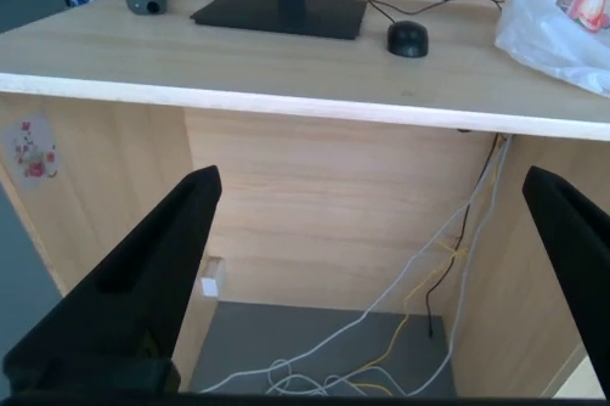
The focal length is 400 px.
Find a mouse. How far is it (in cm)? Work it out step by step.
Location: (407, 34)
Edges: (388, 39), (428, 39)
Span in pixels = 428 - 388 = 40 px
Physical span: about 4.7 cm
Depth = focal length * physical span / span in pixels = 400 * 4.7 / 40 = 47.0 cm
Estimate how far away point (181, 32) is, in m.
0.47
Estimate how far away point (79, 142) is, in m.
0.52
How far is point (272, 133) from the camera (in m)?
0.85
